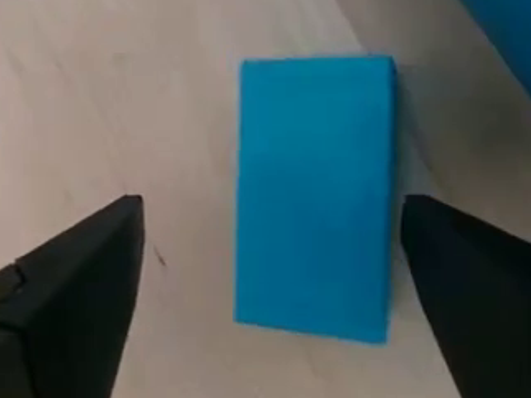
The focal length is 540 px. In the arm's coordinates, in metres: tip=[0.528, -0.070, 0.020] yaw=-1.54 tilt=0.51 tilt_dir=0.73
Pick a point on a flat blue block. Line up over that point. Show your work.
Flat blue block: pixel (315, 197)
Where the gripper would land: (290, 213)
Gap right in the image ≈ 0.005 m
Gap up in the image ≈ 0.004 m
Image right, in the arm's axes = (cos(yaw), sin(yaw)) = (cos(-1.54), sin(-1.54)) = (0.031, -1.000)
Image up, in the arm's axes = (-sin(yaw), cos(yaw)) = (1.000, 0.031)
Move = gap right × image right + gap up × image up = 0.005 × (0.031, -1.000) + 0.004 × (1.000, 0.031) = (0.004, -0.005) m
New position = tip + move = (0.528, -0.070) + (0.004, -0.005) = (0.532, -0.075) m
Distance to move = √(0.004² + (-0.005)²) = 0.006 m
Lined up already (within 0.02 m)? 0.006 < 0.02, so yes
